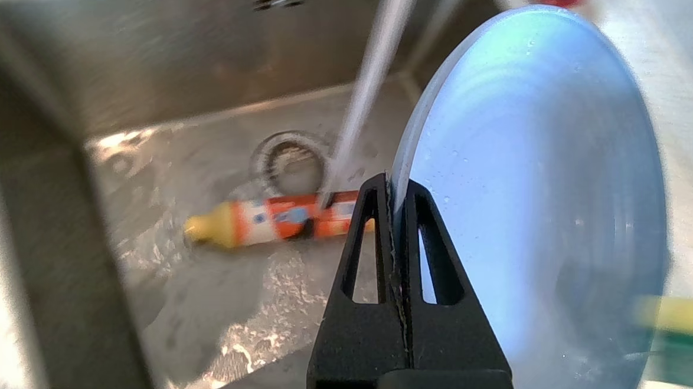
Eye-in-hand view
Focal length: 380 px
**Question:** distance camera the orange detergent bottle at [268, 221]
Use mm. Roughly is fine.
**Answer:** It's 448mm away.

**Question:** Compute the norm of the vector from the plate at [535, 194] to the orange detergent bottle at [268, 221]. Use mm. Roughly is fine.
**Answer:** roughly 315mm

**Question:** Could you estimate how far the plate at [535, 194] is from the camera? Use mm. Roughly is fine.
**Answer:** About 199mm.

